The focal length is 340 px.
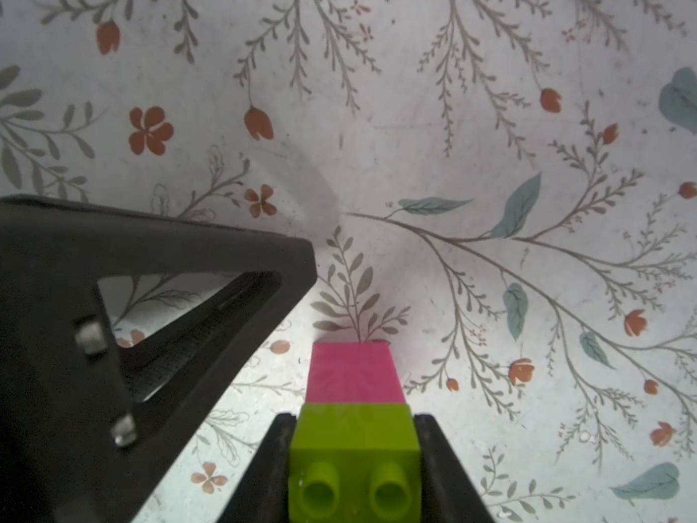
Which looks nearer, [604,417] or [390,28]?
[390,28]

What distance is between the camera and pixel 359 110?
124 mm

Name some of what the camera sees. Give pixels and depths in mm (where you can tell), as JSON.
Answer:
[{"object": "lime-green brick", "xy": [353, 449], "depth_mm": 74}, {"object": "pink brick", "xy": [353, 370]}]

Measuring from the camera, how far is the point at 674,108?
128 millimetres

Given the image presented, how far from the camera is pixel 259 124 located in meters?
0.12

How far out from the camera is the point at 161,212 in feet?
0.42

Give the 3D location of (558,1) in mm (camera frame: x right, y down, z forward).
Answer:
(78, -90, 119)

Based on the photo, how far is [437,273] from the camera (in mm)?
139

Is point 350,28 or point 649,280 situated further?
point 649,280

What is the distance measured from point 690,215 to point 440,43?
4.92 inches

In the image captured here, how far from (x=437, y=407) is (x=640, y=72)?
150 millimetres

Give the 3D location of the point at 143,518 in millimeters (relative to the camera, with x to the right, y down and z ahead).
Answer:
(-91, 106, 157)

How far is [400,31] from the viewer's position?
0.390ft

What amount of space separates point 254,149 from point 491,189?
0.09 meters

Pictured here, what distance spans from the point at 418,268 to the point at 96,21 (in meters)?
0.14

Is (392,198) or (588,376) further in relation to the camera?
(588,376)

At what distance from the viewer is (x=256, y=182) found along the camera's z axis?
5.04 inches

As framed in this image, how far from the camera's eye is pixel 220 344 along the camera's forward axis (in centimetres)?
9.7
